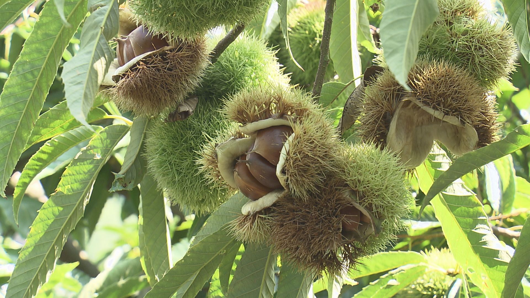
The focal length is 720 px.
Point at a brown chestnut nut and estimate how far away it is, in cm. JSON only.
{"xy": [138, 44], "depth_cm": 37.2}
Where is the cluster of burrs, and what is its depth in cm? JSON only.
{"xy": [305, 181], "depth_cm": 31.3}
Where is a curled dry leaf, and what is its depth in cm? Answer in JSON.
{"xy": [357, 98], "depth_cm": 36.4}
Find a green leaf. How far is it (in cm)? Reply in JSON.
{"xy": [153, 231], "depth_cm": 44.0}
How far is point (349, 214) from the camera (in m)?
0.317
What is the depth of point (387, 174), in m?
0.321
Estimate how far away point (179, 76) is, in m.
0.371
